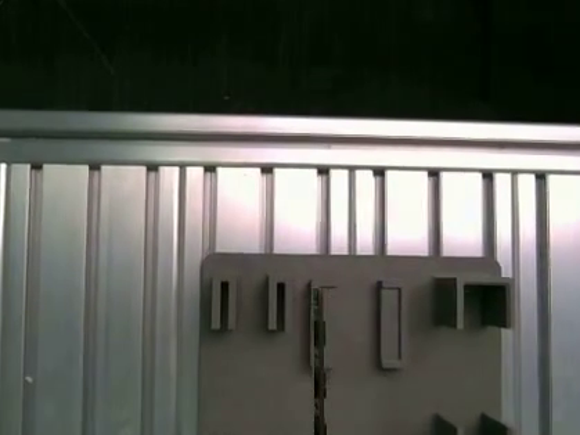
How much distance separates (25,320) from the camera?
36.4cm

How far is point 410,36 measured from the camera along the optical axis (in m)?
1.24

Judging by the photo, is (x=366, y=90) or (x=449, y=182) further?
(x=366, y=90)

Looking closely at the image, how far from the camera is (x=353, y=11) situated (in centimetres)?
123.5

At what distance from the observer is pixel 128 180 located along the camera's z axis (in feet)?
1.25

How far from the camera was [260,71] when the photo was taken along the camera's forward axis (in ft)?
3.95

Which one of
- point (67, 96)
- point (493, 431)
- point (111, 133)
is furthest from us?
point (67, 96)

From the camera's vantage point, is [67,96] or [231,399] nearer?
[231,399]

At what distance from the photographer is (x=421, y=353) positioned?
0.37 meters

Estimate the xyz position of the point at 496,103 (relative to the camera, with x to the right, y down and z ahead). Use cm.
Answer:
(46.3, -25.5, 124.2)

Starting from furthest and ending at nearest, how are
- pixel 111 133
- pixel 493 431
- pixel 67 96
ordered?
pixel 67 96 → pixel 111 133 → pixel 493 431

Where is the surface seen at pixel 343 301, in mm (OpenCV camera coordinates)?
(37, 57, 373)

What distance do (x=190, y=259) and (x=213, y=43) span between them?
0.93m

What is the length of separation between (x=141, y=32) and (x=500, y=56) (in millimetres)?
797

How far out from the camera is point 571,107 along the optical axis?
1262 mm

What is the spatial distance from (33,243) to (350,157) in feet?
0.75

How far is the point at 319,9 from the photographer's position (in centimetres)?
123.0

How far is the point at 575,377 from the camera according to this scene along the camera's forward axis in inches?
15.11

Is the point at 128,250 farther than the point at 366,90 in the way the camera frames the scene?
No

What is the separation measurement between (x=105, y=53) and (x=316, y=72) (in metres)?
0.45

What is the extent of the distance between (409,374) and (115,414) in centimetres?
20.1

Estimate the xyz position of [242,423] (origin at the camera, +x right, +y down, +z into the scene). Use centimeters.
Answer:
(-3.2, 13.8, 36.0)

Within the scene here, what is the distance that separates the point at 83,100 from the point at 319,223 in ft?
3.10
